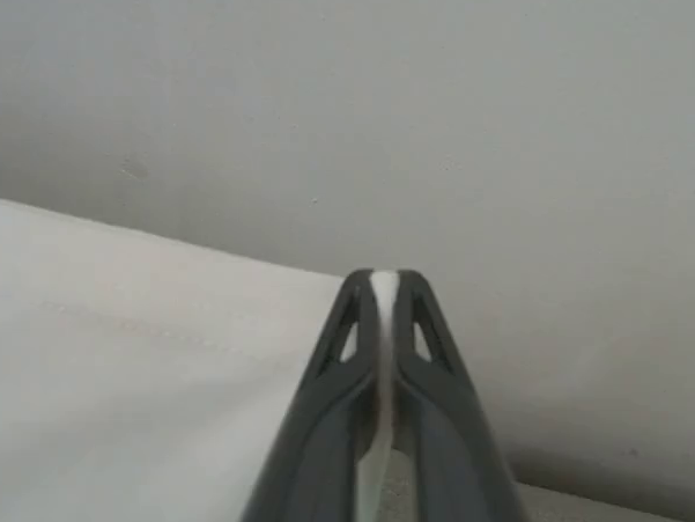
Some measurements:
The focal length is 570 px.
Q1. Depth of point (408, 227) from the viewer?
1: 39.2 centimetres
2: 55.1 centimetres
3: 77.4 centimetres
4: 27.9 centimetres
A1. 4

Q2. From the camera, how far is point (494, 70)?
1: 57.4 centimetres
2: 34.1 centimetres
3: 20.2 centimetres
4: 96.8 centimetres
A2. 3

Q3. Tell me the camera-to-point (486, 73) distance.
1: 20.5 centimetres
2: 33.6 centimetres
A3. 1

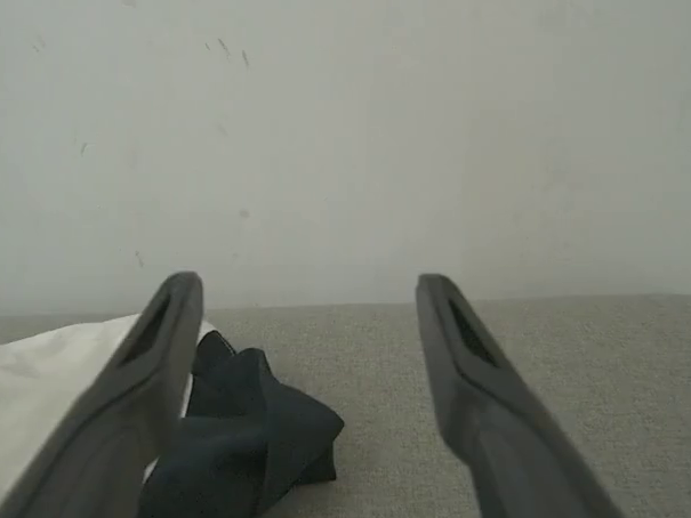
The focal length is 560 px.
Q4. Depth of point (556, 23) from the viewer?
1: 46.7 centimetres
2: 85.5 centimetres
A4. 1

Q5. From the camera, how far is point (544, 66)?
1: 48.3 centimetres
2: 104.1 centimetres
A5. 1

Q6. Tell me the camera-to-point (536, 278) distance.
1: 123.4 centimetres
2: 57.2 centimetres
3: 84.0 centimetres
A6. 2

